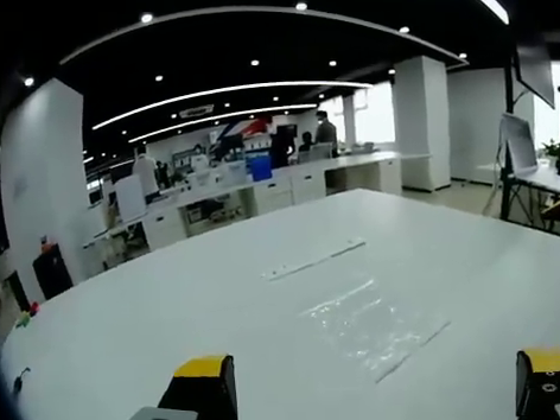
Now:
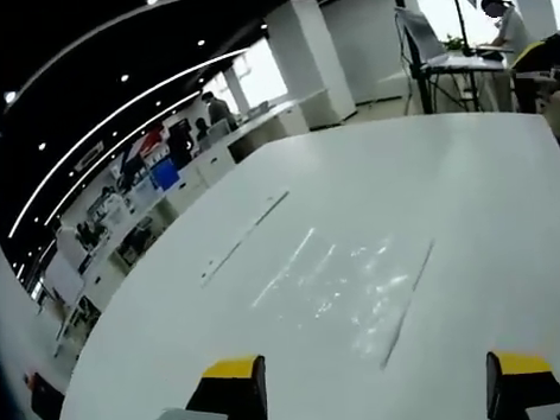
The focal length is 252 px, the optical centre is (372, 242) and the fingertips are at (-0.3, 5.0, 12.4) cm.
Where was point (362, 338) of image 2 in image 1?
[371, 362]
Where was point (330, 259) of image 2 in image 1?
[374, 306]
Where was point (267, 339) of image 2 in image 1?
[295, 347]
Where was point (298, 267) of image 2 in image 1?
[348, 302]
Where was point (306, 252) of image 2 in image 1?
[360, 294]
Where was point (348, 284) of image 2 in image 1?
[377, 327]
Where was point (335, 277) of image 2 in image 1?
[370, 319]
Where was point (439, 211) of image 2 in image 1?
[466, 303]
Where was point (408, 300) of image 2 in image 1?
[411, 353]
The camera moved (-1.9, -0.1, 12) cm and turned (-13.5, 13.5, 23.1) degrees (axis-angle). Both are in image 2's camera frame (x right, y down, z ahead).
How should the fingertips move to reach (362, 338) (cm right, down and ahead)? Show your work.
Same point in image 1: (371, 362)
Lens distortion: too large to triangulate
Depth by eye ≈ 24.1 cm
Right of the camera ≈ -1.0 cm
Down from the camera ≈ 9.7 cm
Offset = (right, down, depth) - fingertips = (-1.0, 9.7, 24.1) - (-0.3, 5.0, 12.4) = (-0.7, 4.7, 11.7) cm
Would closing now pinch that exact spot? no
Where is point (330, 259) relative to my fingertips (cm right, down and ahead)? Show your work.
Same point in image 1: (374, 306)
Lens distortion: small
Corrected for the turn = (374, 306) rotated by (13.5, -13.5, -23.1) degrees = (329, 253)
Parallax in y = 253 - 259 = -6 px, too small to triangulate
Depth by eye ≈ 34.3 cm
Right of the camera = (x - centre x) × depth / focal length = (330 - 372) × 34.3 / 252 = -5.7 cm
Down from the camera = (y - centre y) × depth / focal length = (259 - 242) × 34.3 / 252 = 2.3 cm
Offset = (right, down, depth) - fingertips = (-5.7, 2.3, 34.3) - (-0.3, 5.0, 12.4) = (-5.4, -2.7, 21.9) cm
Would closing now pinch that exact spot? no
